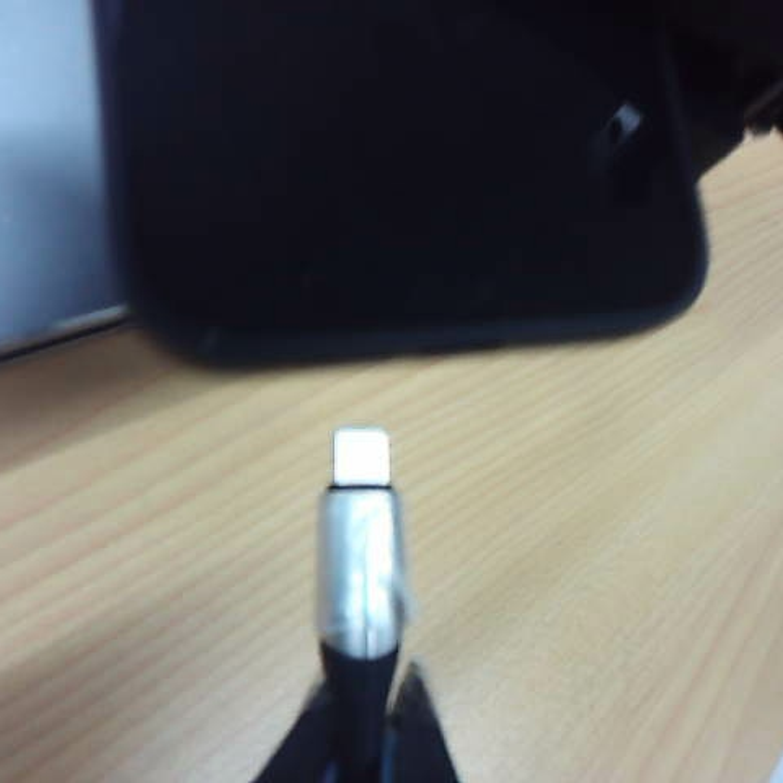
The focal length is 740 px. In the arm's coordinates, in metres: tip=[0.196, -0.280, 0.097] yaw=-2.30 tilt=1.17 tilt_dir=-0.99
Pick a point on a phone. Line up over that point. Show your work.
Phone: at (400, 181)
Going straight down, the gripper lands at: (205, 756)
Gap right in the picture ≈ -0.018 m, ignoring height (the point only appears right of the landing spot because of the viewpoint)
Gap up in the picture ≈ 0.051 m
Picture right, in the arm's axes = (cos(yaw), sin(yaw)) = (cos(-2.30), sin(-2.30)) = (-0.666, -0.746)
Picture up, in the arm's axes = (-sin(yaw), cos(yaw)) = (0.746, -0.666)
Move = gap right × picture right + gap up × picture up = -0.018 × (-0.666, -0.746) + 0.051 × (0.746, -0.666) = (0.050, -0.021) m
Goal = tip + move = (0.196, -0.280) + (0.050, -0.021) = (0.246, -0.301) m
Distance to move = √(0.050² + (-0.021)²) = 0.054 m
Lined up to begin with (within 0.02 m)? 0.054 ≥ 0.02, so no
